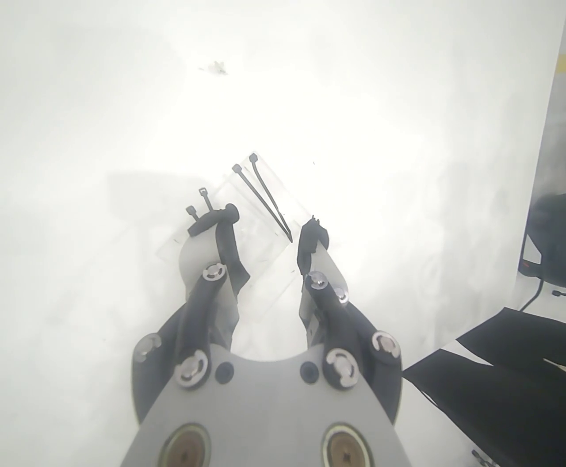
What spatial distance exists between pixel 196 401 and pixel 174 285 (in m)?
0.136

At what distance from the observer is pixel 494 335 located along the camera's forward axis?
497 mm

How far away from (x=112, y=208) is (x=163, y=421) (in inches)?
5.84

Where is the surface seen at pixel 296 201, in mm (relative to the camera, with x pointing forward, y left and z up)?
(195, -24, 30)

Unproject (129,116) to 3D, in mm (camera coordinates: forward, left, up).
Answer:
(139, 101, 82)

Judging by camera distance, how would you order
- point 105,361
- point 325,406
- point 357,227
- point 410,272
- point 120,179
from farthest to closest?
point 410,272
point 357,227
point 105,361
point 120,179
point 325,406

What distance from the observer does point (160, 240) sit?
0.528 feet

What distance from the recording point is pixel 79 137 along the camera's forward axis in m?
0.133

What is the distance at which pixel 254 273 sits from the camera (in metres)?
0.196

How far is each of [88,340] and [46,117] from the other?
0.535ft

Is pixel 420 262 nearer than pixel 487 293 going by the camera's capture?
Yes

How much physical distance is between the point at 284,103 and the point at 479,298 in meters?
0.456

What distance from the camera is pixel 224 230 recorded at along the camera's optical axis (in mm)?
115

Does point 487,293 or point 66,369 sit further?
point 487,293

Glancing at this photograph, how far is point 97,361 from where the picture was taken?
0.535 ft

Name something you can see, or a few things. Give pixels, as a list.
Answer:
- zip ties [261, 202]

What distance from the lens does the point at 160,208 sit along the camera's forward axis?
157mm

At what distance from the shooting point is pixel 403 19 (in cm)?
19.3
